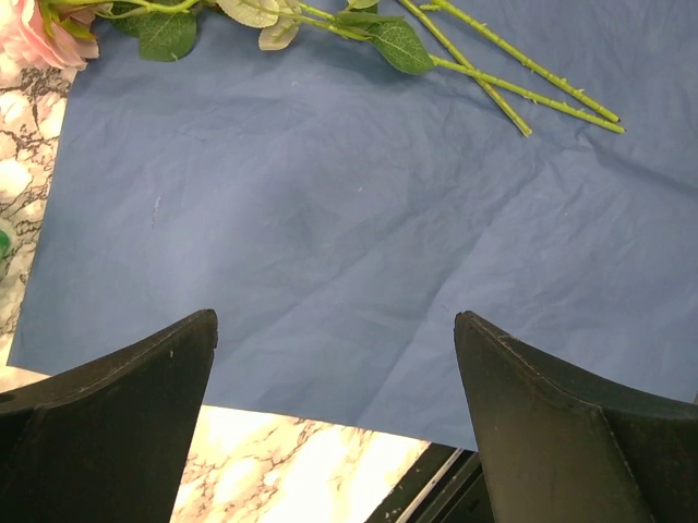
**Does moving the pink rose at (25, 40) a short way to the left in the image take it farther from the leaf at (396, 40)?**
Yes.

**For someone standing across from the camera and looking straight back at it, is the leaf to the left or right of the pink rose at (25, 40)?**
Left.

